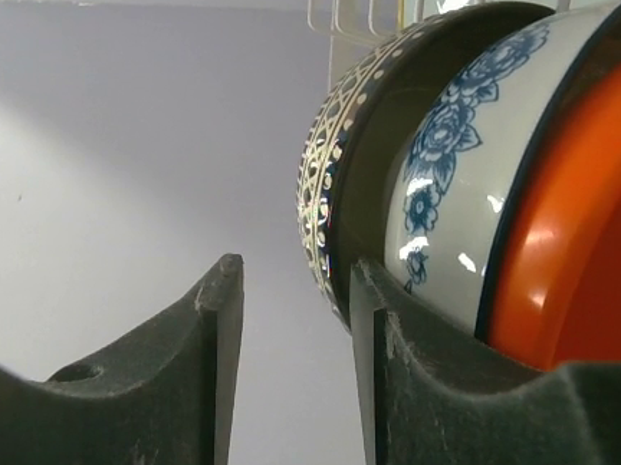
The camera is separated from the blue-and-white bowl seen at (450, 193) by 11.0 centimeters.
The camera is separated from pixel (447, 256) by 10.8 centimeters.
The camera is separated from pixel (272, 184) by 66.1 centimeters.
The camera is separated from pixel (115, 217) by 70.7 centimeters.
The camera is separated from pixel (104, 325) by 68.3 centimeters.
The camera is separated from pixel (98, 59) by 75.9 centimeters.
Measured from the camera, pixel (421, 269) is 11.5 centimeters away.
